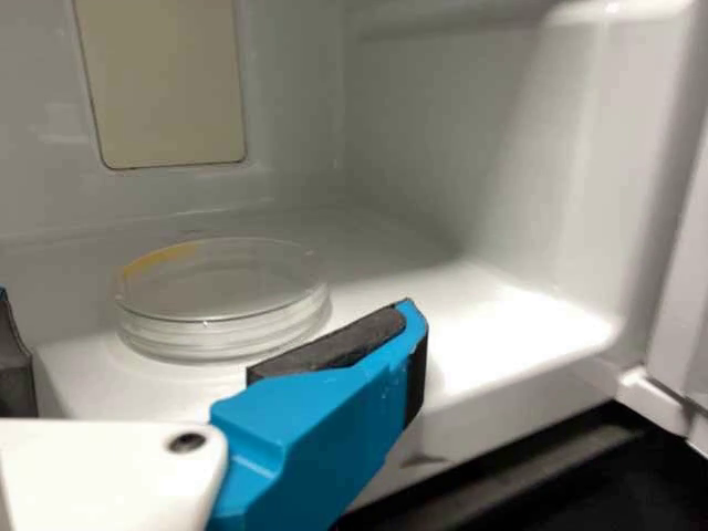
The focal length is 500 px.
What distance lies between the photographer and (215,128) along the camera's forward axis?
1.225 ft

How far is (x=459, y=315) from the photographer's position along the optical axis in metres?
0.24

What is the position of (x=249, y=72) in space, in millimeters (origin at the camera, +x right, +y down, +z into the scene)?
(-74, -140, 369)

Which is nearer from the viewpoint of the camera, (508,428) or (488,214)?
(508,428)

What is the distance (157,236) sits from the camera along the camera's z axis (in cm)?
35.0

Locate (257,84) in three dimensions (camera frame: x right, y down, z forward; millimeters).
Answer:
(-70, -133, 374)

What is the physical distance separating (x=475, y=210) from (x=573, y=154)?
76 millimetres

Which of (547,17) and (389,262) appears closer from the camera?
(547,17)

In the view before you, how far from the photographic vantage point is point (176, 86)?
0.35 meters

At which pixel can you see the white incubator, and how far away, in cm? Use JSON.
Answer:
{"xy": [521, 198], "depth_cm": 25.3}

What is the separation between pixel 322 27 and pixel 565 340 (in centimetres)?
29.0

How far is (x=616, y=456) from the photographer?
0.23m

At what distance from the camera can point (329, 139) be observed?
1.347 feet

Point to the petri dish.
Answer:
(221, 293)

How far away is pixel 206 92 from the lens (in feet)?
1.19

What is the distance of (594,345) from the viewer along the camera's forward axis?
21.4 cm

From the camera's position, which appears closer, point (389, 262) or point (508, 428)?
point (508, 428)

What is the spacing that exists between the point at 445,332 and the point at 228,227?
207 millimetres

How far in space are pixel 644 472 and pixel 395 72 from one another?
10.76 inches
